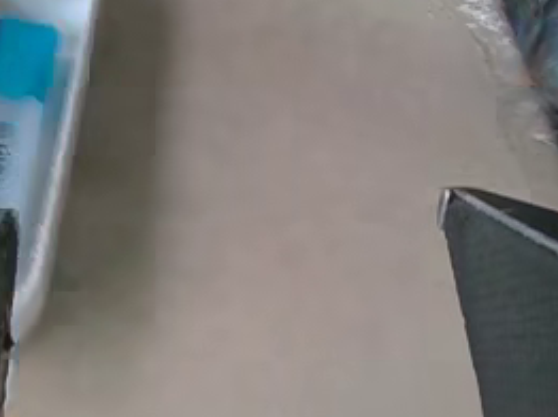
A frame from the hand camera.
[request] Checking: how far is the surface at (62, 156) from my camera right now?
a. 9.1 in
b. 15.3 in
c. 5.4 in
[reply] a. 9.1 in
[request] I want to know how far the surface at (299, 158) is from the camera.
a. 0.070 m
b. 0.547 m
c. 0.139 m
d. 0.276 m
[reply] d. 0.276 m
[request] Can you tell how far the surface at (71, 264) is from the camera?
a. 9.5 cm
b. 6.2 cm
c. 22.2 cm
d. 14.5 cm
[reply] c. 22.2 cm
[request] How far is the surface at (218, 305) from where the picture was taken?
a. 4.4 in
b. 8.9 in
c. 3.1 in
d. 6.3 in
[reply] b. 8.9 in
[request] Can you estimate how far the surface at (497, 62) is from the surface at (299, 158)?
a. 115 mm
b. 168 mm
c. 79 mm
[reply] a. 115 mm
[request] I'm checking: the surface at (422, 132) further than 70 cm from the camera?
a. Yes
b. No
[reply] b. No
